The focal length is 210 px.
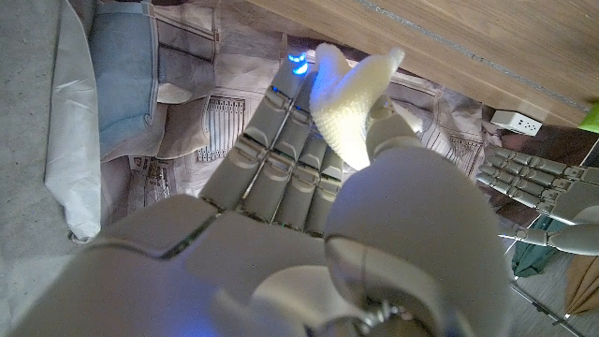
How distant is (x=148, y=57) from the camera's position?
0.565m

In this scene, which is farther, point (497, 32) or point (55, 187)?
point (55, 187)

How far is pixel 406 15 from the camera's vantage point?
374 mm

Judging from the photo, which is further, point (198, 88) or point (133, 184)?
point (133, 184)

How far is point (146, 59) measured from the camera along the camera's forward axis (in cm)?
56.4

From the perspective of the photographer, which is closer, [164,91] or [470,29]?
[470,29]

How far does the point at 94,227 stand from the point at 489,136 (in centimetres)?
143.1

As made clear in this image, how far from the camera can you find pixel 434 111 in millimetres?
753

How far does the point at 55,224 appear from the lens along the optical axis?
60.5 centimetres

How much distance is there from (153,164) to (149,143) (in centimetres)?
6.1

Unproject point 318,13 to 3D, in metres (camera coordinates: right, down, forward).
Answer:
(0.037, -0.354, 0.490)

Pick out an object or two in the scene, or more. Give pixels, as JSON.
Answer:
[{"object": "sponge", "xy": [351, 103]}]

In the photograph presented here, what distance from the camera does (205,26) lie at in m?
0.557

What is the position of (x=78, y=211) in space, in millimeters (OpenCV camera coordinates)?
(-656, 95, 605)

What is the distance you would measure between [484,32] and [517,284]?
2.084m

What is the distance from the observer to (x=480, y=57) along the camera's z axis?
43.5 cm

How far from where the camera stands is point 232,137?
0.635m

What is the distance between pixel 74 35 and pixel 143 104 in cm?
17.8
